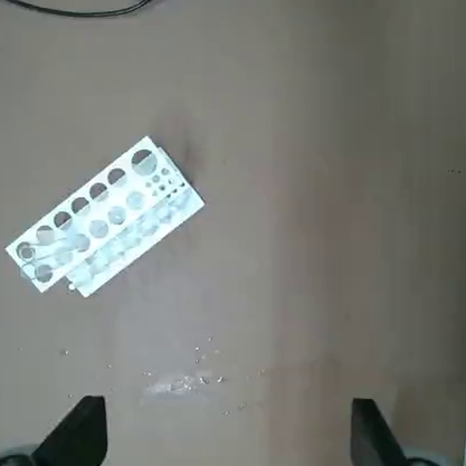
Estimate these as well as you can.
Input: how long the white perforated rack in real life
Report lengths in cm. Reply in plain English.
Output: About 22.5 cm, I think.
Input: Find the depth of the white perforated rack. Report lengths in cm. Reply in plain English.
Output: It's 51.8 cm away.
